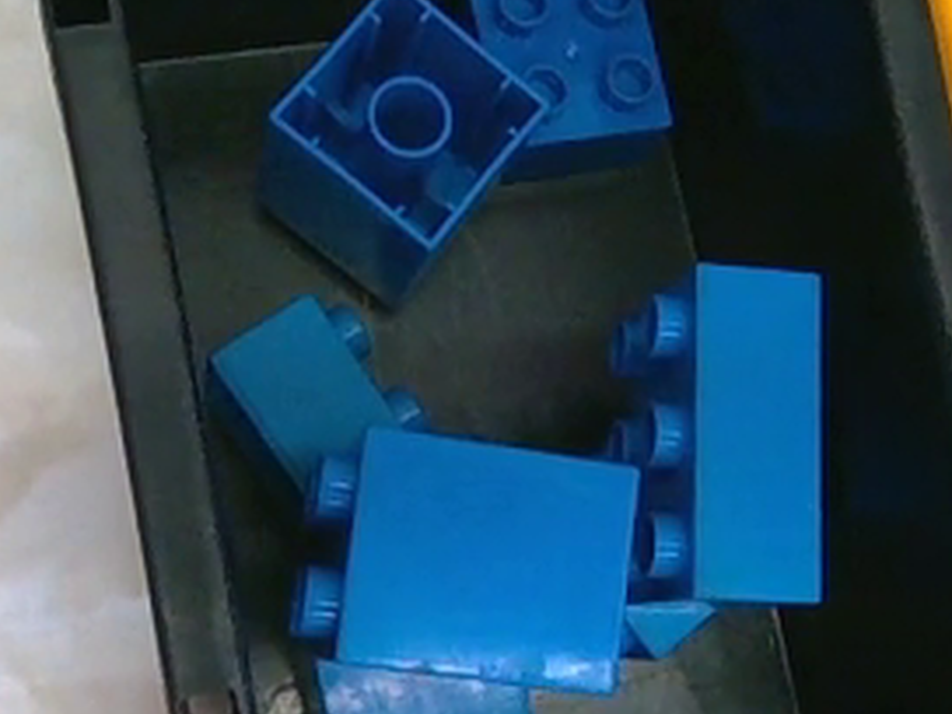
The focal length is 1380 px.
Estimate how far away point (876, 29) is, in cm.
19.3
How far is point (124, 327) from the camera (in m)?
0.165
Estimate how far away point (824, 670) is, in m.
0.246
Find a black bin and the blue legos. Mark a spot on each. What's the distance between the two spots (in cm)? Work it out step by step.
Black bin: at (127, 351), depth ≈ 16.4 cm
Blue legos: at (491, 554), depth ≈ 18.4 cm
Difference across the image ≈ 5.0 cm
Depth difference = 18.4 - 16.4 = 2.0 cm
Total distance = √(difference across the image² + depth difference²) = √(5.0² + 2.0²) = 5.4 cm
